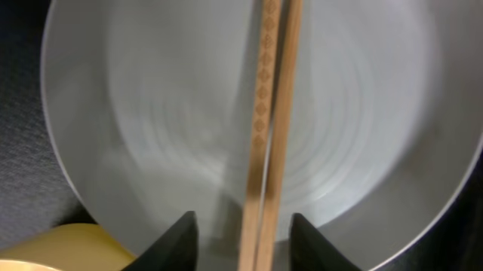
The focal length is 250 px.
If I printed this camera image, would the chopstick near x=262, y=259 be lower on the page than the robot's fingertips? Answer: yes
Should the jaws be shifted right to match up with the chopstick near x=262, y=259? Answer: yes
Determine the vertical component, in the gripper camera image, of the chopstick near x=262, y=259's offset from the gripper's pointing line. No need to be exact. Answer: down by 30mm
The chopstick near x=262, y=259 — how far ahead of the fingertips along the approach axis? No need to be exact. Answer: 8mm
